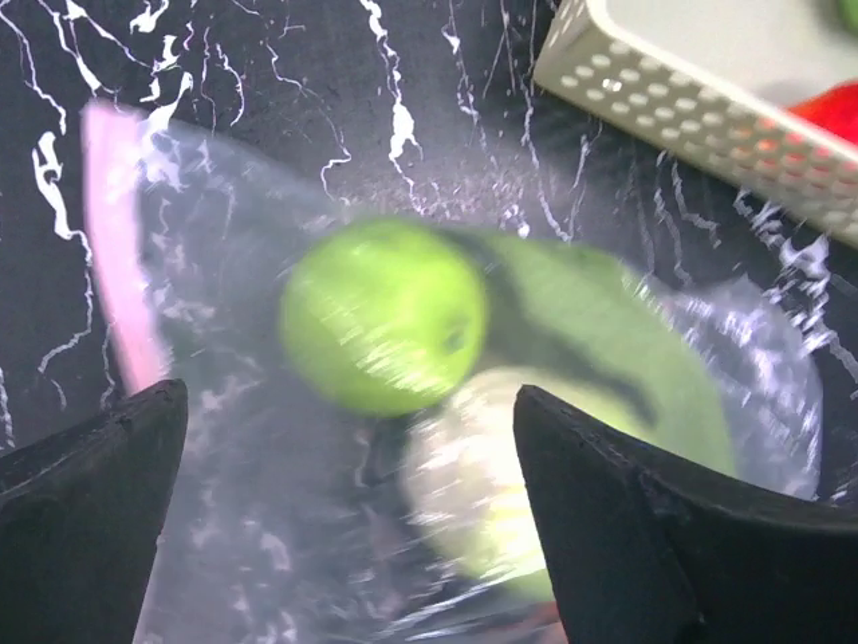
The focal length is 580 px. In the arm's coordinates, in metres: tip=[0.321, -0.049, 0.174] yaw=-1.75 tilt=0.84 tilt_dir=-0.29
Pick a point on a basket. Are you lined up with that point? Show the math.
Basket: at (681, 67)
Where the gripper would land if lowered vertically: (329, 369)
Error right in the image: about 0.141 m
Error up in the image: about 0.118 m
Image right, in the arm's axes = (cos(yaw), sin(yaw)) = (cos(-1.75), sin(-1.75)) = (-0.178, -0.984)
Image up, in the arm's axes = (-sin(yaw), cos(yaw)) = (0.984, -0.178)
Move = error right * image right + error up * image up = 0.141 * (-0.178, -0.984) + 0.118 * (0.984, -0.178) = (0.091, -0.160) m
New position = tip + move = (0.321, -0.049) + (0.091, -0.160) = (0.412, -0.209) m
Distance to move = sqrt(0.091^2 + (-0.160)^2) = 0.184 m
Lined up (within 0.02 m)? 0.184 >= 0.02, so no
